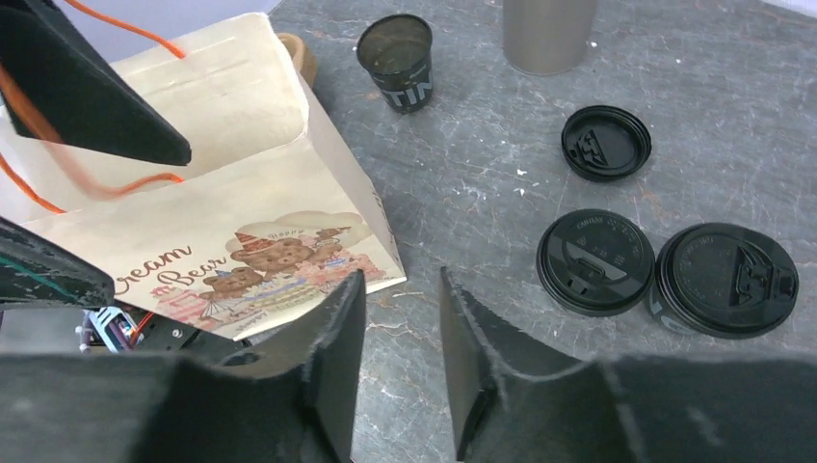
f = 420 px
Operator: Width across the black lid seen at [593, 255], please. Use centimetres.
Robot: 8.6cm
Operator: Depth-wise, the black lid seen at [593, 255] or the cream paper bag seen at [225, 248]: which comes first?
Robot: the cream paper bag
